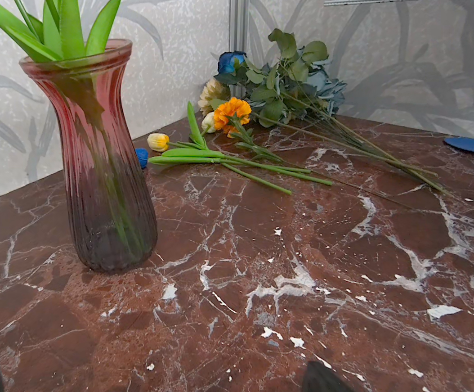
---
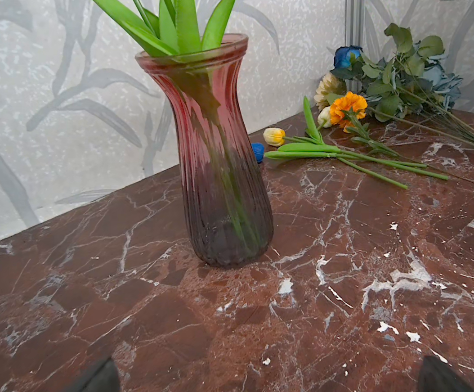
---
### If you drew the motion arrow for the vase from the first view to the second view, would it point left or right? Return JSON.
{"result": "right"}

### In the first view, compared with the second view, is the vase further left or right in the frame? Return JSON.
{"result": "left"}

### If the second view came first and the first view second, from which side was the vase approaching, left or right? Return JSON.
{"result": "right"}

